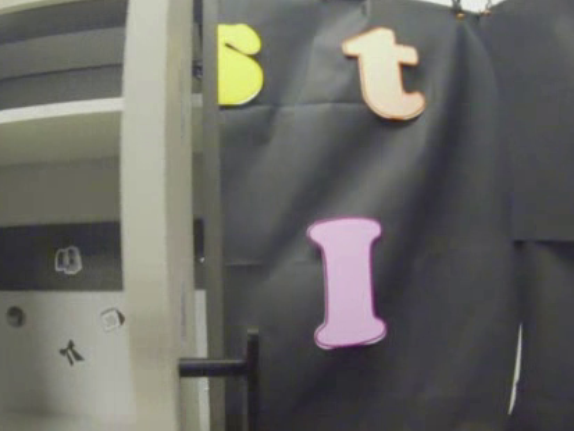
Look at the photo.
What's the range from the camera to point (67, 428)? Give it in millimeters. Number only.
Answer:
536
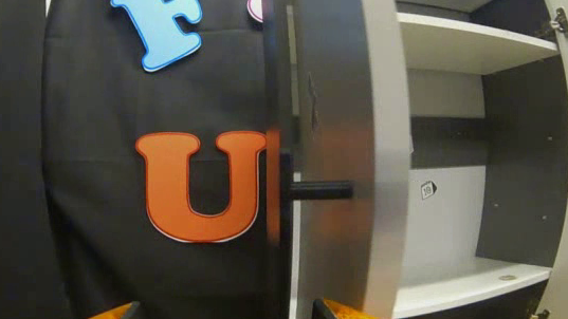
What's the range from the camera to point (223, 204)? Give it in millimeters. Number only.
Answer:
712
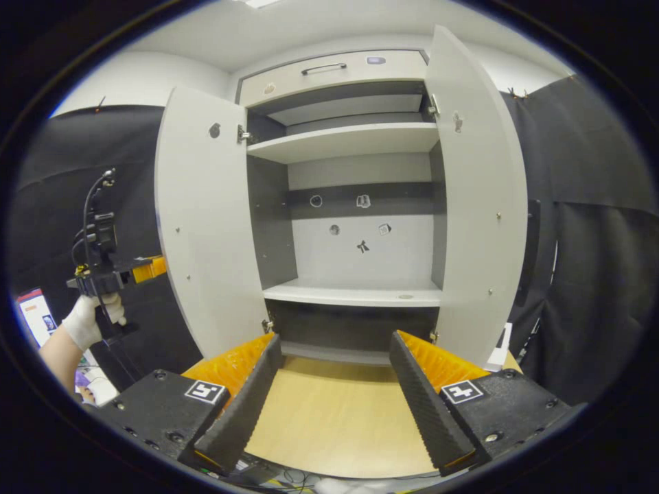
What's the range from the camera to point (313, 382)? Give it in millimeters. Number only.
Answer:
627
